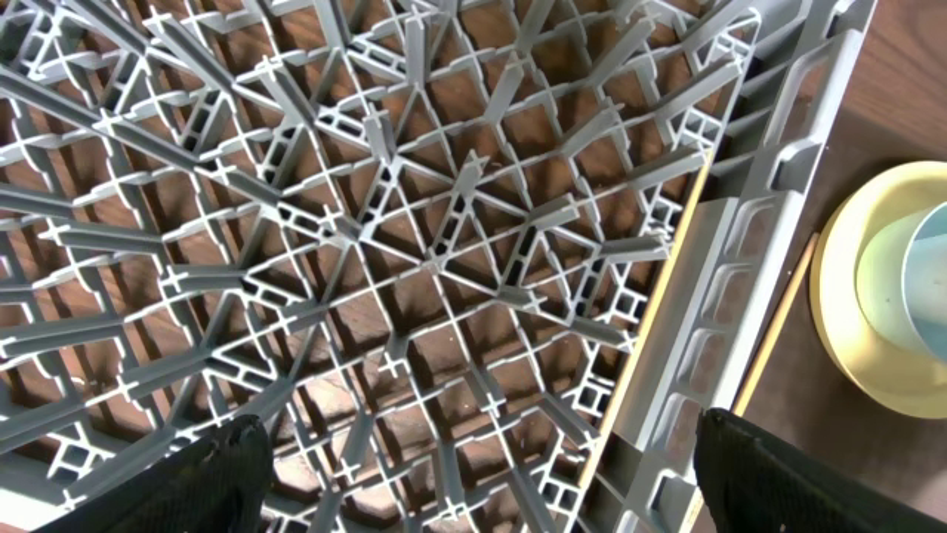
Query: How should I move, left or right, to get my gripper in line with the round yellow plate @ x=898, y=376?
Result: right
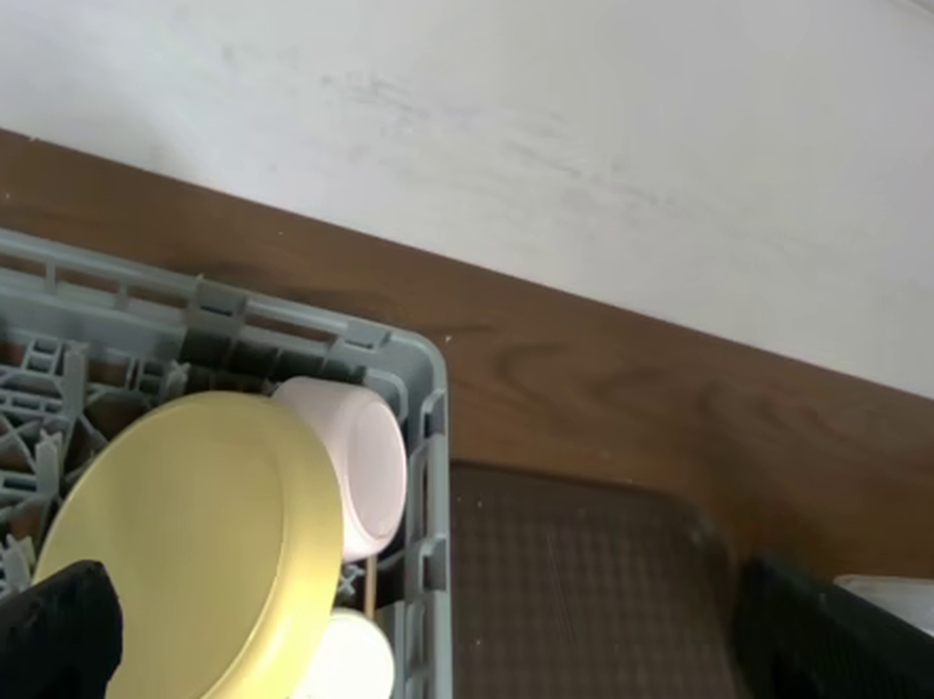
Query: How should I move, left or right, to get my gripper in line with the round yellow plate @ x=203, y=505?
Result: left
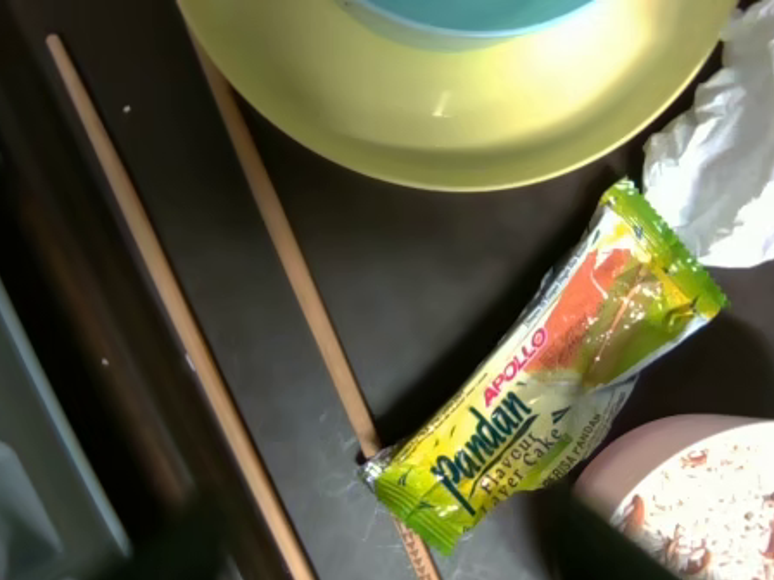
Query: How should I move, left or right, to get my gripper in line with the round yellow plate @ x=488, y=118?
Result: right
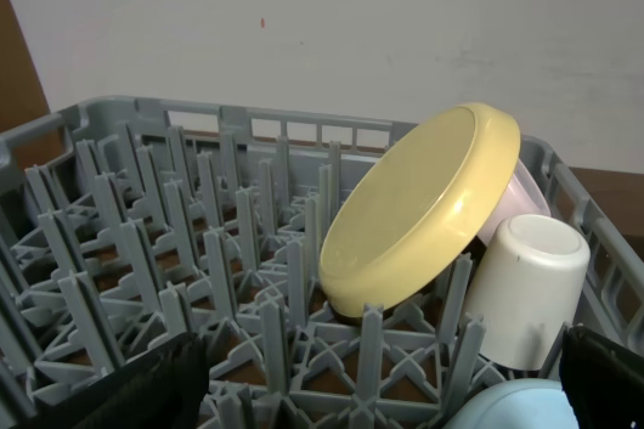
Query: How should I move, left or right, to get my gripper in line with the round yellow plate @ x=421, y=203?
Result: right
